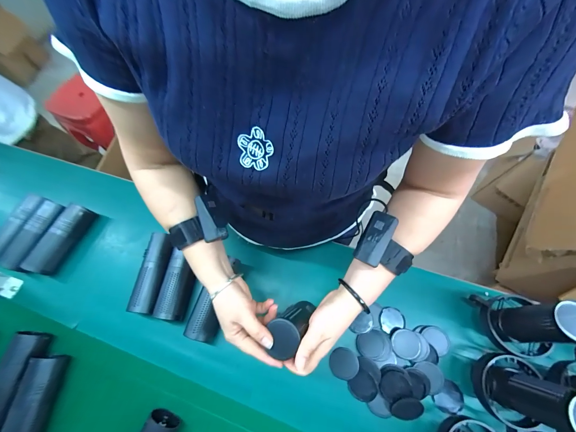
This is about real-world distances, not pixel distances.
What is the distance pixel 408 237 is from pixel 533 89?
19.5 centimetres

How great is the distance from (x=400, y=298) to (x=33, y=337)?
2.408 feet

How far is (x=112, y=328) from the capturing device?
0.52m

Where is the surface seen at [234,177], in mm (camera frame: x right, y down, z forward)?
(-52, -37, 236)

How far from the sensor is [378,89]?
0.17m

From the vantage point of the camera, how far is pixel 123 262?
0.57m

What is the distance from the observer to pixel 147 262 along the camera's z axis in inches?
19.83

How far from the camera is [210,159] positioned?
232 mm

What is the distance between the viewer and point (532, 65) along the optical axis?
0.16m

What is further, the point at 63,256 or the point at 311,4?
the point at 63,256

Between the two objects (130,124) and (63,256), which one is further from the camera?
(63,256)

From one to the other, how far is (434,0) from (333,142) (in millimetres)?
97

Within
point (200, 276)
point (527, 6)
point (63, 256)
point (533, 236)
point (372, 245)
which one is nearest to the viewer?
point (527, 6)

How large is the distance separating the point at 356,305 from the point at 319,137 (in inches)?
9.43

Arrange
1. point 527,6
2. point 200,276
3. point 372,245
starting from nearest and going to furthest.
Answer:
point 527,6
point 372,245
point 200,276

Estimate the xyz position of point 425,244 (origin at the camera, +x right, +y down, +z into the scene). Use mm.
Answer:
(186, 39, 327)

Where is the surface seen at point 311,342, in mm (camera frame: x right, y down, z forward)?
(31, 167, 320)

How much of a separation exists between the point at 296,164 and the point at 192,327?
0.39 meters

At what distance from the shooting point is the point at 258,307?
1.272 feet

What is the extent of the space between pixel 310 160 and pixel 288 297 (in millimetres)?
383

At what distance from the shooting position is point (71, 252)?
0.55 m

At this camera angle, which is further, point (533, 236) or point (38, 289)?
point (533, 236)

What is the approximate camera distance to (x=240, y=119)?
0.681 ft
